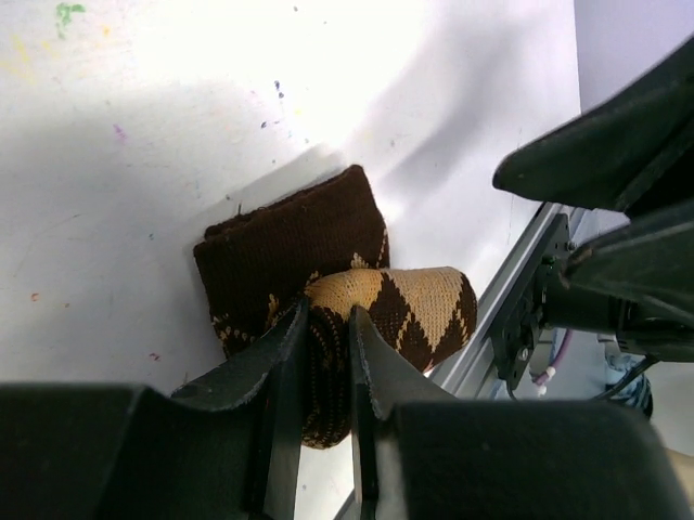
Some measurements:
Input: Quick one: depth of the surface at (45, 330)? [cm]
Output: 10.6
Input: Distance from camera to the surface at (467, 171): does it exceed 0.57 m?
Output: No.
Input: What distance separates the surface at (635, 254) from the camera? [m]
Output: 0.110
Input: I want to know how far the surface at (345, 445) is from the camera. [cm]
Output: 20.2
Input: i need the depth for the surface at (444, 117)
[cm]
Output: 25.3
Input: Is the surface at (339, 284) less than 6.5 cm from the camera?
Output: No.
